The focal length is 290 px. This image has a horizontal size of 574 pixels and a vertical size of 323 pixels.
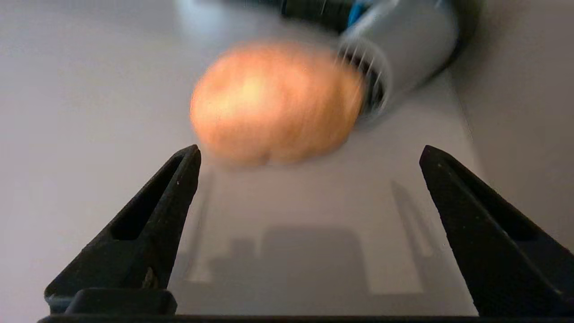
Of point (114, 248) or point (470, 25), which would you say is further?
point (470, 25)

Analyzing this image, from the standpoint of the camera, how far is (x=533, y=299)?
0.233ft

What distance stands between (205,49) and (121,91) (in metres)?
0.096

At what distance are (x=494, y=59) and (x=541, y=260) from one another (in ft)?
0.699

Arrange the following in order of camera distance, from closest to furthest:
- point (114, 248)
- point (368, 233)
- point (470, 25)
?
point (114, 248), point (368, 233), point (470, 25)

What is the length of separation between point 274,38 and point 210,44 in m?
0.072

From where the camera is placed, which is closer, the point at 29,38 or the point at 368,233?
the point at 368,233

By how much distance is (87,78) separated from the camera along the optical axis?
238 millimetres

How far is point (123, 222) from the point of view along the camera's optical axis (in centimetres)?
8.3

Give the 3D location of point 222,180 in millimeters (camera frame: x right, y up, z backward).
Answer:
(-42, -11, -187)

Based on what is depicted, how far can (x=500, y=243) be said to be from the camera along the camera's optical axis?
0.269ft

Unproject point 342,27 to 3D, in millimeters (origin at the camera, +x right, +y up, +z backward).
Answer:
(63, 155, -332)

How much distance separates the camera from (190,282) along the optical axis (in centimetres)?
14.7

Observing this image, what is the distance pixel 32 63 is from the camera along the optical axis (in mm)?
244

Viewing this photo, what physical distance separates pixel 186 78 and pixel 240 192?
0.421 feet

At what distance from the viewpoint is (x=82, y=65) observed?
24.9 centimetres

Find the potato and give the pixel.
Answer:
(273, 103)

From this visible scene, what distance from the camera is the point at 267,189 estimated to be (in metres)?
0.185
